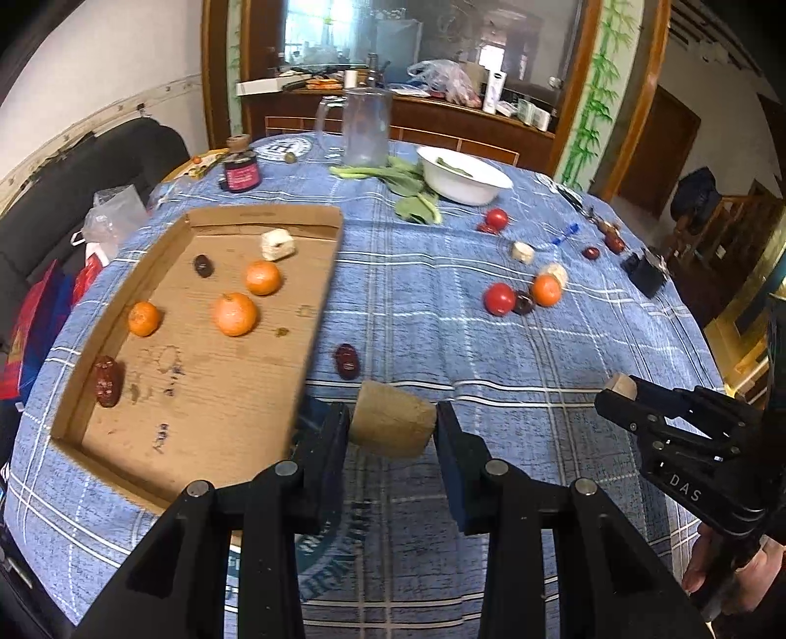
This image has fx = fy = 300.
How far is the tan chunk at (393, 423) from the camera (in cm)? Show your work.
Physical size ≈ 3.0 cm
Opposite edges: (354, 408), (430, 437)
Apparent size = √((430 − 354)² + (437 − 408)²) = 81 px
Distance from the camera = focal length × physical size / apparent size = 300 × 3.0 / 81 = 11.1 cm
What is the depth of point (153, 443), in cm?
15.6
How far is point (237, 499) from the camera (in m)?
0.065
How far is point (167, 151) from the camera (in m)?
0.823
